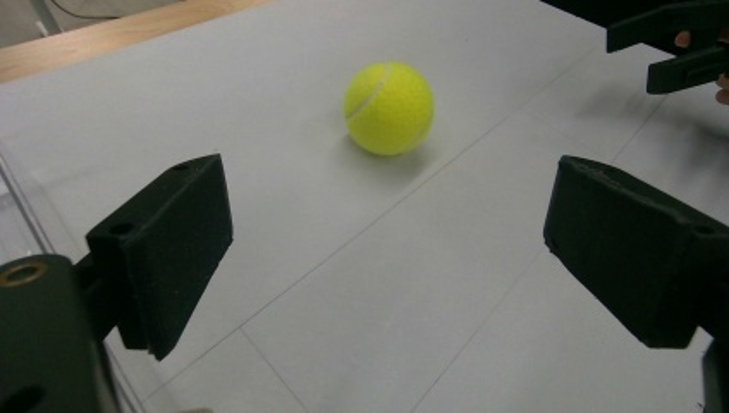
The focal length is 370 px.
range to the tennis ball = 24.5 centimetres
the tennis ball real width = 6.1 centimetres
